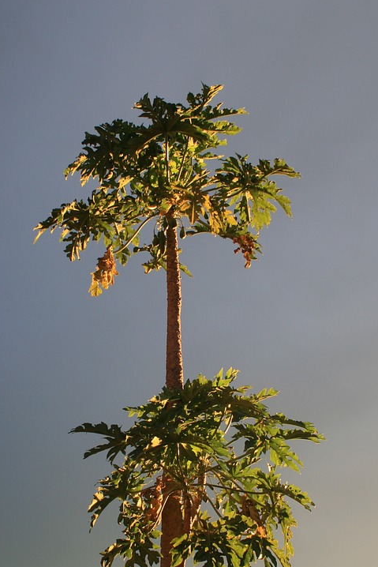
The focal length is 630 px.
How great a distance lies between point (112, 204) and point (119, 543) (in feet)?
22.0

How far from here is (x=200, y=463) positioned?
9.43 metres

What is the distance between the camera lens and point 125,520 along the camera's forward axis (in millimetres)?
9647

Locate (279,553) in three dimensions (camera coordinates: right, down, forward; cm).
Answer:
(141, 416, 935)

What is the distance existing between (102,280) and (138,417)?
14.1ft

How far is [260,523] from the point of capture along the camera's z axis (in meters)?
9.38

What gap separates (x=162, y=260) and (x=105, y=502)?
6264 millimetres

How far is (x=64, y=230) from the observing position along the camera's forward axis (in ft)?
42.6

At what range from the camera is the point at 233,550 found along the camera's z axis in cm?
883

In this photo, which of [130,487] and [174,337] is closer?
[130,487]

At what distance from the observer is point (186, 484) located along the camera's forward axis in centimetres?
938

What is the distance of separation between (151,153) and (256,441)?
549 centimetres

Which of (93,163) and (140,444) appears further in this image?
(93,163)

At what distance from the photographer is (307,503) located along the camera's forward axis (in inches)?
381

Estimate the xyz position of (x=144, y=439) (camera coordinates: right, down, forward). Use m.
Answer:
(-0.62, 2.15, 8.51)

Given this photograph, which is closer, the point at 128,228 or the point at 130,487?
the point at 130,487

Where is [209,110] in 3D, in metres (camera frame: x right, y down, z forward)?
(0.37, -3.16, 12.11)

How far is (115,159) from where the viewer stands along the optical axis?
11798mm

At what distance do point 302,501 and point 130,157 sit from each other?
6742 millimetres

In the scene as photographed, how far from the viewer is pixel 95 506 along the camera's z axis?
8.81 meters

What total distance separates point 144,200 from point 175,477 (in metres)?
5.82
